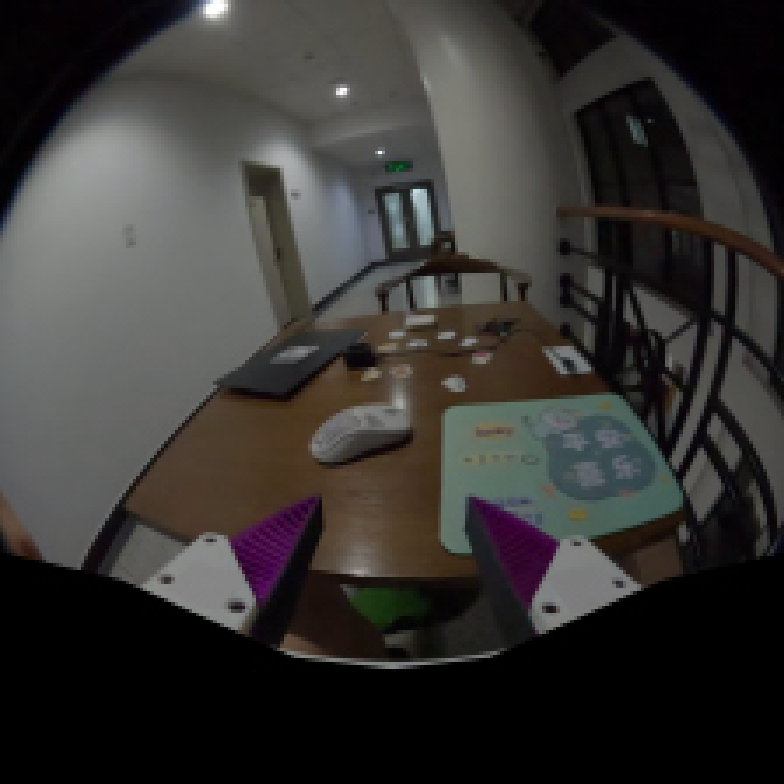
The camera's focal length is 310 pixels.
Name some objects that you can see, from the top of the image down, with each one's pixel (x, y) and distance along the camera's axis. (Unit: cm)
wooden chair: [446, 264]; 137.2 cm
white card: [554, 355]; 48.6 cm
white card: [292, 355]; 65.0 cm
small black box: [355, 358]; 55.5 cm
black laptop: [281, 369]; 59.2 cm
white computer mouse: [348, 435]; 34.3 cm
green mouse pad: [586, 467]; 26.5 cm

